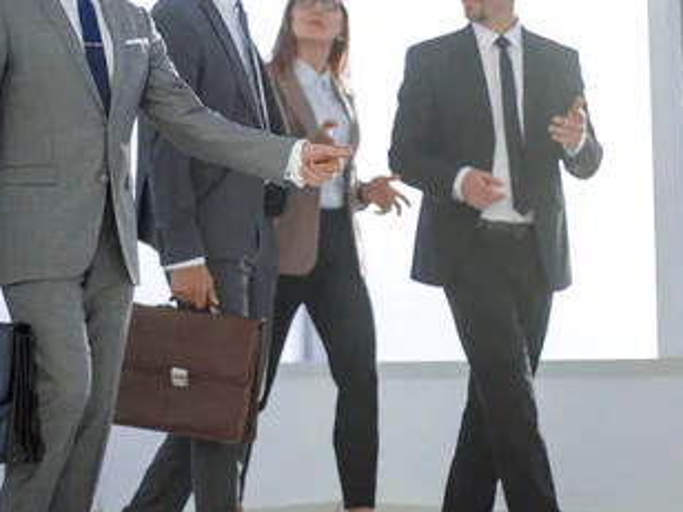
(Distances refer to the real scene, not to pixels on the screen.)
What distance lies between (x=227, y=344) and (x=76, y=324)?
52 cm

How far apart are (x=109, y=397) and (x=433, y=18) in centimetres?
349

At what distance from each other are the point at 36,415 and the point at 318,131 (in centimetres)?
118

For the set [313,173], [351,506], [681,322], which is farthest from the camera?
[681,322]

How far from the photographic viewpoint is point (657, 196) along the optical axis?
20.7 feet

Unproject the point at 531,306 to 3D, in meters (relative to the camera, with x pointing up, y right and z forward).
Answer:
(-0.13, 0.48, 5.13)

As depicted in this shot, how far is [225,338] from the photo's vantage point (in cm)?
417

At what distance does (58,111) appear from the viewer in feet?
12.4

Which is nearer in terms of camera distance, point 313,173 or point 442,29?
point 313,173

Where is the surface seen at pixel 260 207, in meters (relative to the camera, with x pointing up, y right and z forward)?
(0.10, -0.17, 4.37)

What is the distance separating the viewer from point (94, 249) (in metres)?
3.74

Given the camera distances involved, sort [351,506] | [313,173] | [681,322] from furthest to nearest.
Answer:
[681,322]
[351,506]
[313,173]

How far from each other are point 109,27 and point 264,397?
1.17 meters

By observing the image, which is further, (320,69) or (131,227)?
(320,69)

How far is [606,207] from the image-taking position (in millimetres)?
6535

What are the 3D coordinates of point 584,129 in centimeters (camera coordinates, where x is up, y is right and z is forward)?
(31, 60, 507)

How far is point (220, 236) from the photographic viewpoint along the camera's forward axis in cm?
432

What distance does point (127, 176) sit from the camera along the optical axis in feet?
12.6

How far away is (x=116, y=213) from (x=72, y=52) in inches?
12.5

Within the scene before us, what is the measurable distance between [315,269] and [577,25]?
6.96ft

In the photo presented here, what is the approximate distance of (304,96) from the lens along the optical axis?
16.3 feet

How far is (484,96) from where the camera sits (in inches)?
204

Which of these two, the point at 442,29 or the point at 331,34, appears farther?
the point at 442,29
